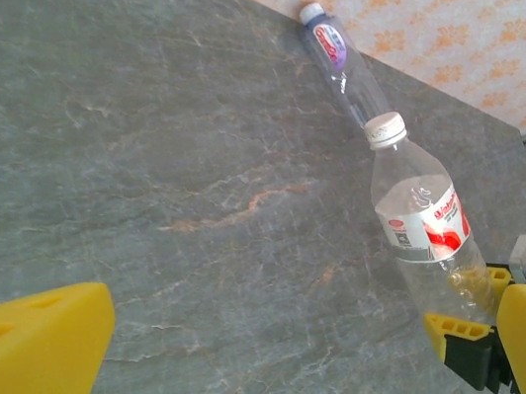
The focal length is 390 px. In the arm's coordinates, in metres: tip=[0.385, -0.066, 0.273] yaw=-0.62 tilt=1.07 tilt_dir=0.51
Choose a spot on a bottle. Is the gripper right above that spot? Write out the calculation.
Bottle: at (419, 211)
Where the gripper would land: (93, 334)
Gap right in the image ≈ 0.185 m
Gap up in the image ≈ 0.085 m
Image right, in the arm's axes = (cos(yaw), sin(yaw)) = (cos(-0.62), sin(-0.62)) = (0.814, -0.581)
Image up, in the arm's axes = (-sin(yaw), cos(yaw)) = (0.581, 0.814)
Move = gap right * image right + gap up * image up = 0.185 * (0.814, -0.581) + 0.085 * (0.581, 0.814) = (0.200, -0.038) m
Target = tip + move = (0.385, -0.066) + (0.200, -0.038) = (0.585, -0.104) m
Length of the move = sqrt(0.200^2 + (-0.038)^2) = 0.204 m
Lined up (within 0.02 m)? 0.204 >= 0.02, so no
